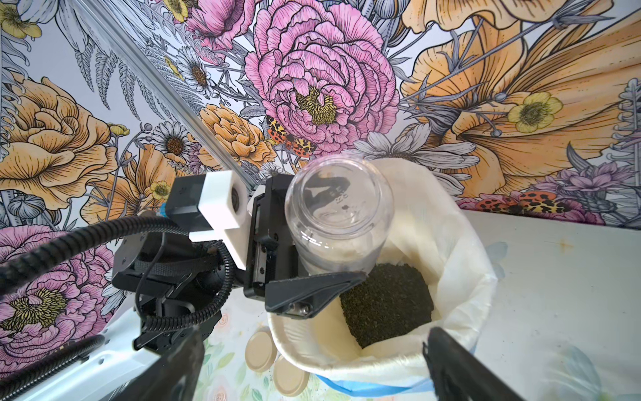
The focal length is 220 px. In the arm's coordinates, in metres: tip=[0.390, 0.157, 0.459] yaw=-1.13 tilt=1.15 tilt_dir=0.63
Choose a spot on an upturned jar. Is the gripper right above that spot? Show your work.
Upturned jar: pixel (338, 214)
Going straight down, the gripper lands at: (378, 368)
Gap right in the picture ≈ 0.005 m (measured parallel to the ground, though from here the point appears left of the landing spot)
Gap up in the picture ≈ 0.078 m
Picture right, in the arm's axes = (cos(yaw), sin(yaw)) = (cos(-1.13), sin(-1.13)) = (0.427, -0.904)
Picture up, in the arm's axes = (-sin(yaw), cos(yaw)) = (0.904, 0.427)
Move = gap right × picture right + gap up × picture up = 0.005 × (0.427, -0.904) + 0.078 × (0.904, 0.427) = (0.073, 0.029) m
Goal = tip + move = (0.390, 0.157) + (0.073, 0.029) = (0.463, 0.186) m
Length of the move = √(0.073² + 0.029²) = 0.079 m
Lined up (within 0.02 m)? 0.079 ≥ 0.02, so no
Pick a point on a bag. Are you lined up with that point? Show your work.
Bag: pixel (461, 278)
Going straight down, the gripper lands at: (378, 368)
Gap right in the picture ≈ 0.095 m
Gap up in the picture ≈ 0.075 m
Picture right, in the arm's axes = (cos(yaw), sin(yaw)) = (cos(-1.13), sin(-1.13)) = (0.427, -0.904)
Picture up, in the arm's axes = (-sin(yaw), cos(yaw)) = (0.904, 0.427)
Move = gap right × picture right + gap up × picture up = 0.095 × (0.427, -0.904) + 0.075 × (0.904, 0.427) = (0.108, -0.054) m
Goal = tip + move = (0.390, 0.157) + (0.108, -0.054) = (0.498, 0.103) m
Length of the move = √(0.108² + (-0.054)²) = 0.121 m
Lined up (within 0.02 m)? 0.121 ≥ 0.02, so no
